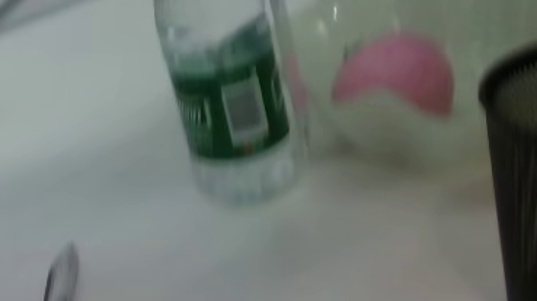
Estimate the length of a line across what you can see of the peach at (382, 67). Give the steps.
Real size ≈ 5.9 cm
Endpoints: (344, 62), (453, 78)
Apparent size = sqrt((453 - 344)^2 + (78 - 62)^2) = 110 px
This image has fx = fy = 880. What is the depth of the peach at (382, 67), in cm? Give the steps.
Distance = focal length * real size / apparent size = 880 * 5.9 / 110 = 47.2 cm
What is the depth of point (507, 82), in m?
0.342
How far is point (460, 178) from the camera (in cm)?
46.7
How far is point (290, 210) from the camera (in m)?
0.480
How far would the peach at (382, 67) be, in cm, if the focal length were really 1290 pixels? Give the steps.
Distance = focal length * real size / apparent size = 1290 * 5.9 / 110 = 69.2 cm
